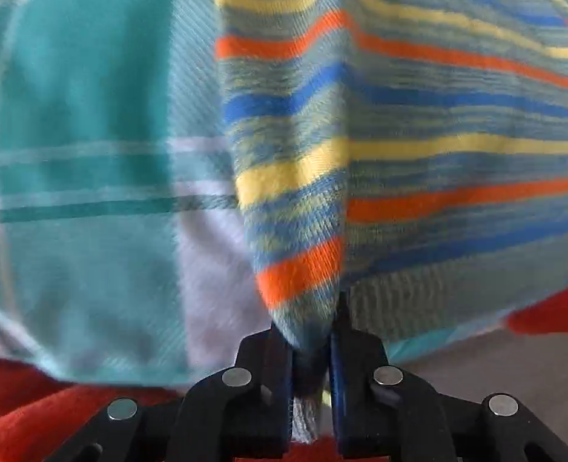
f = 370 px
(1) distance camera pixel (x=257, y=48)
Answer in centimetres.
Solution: around 9.4 cm
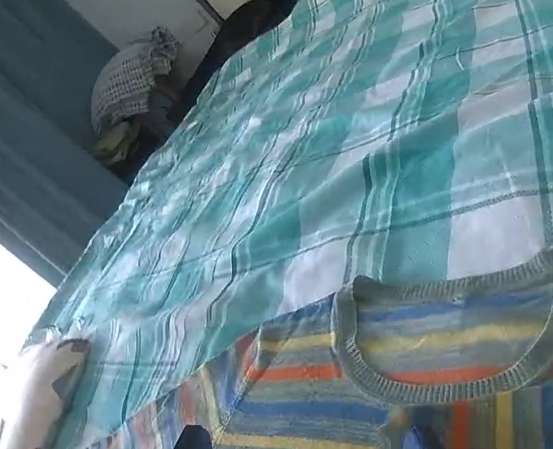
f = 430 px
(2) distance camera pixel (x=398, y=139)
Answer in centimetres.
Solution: around 41.5 cm
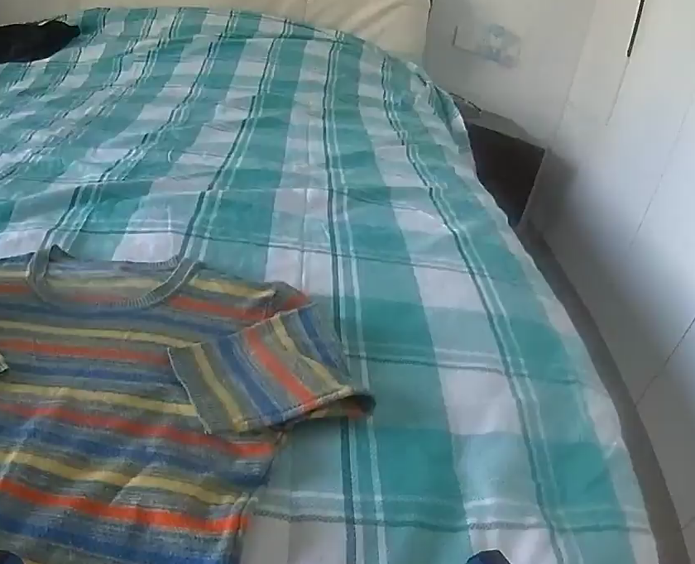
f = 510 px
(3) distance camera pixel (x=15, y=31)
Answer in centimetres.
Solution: around 137.2 cm
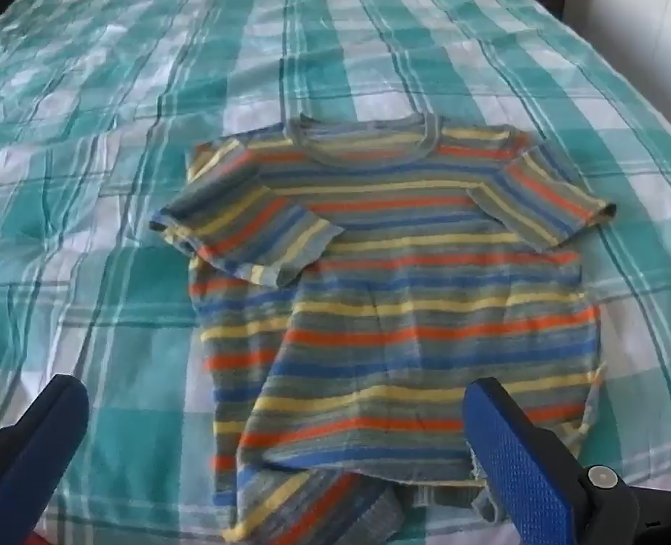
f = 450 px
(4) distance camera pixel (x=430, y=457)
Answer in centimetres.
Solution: around 25.3 cm
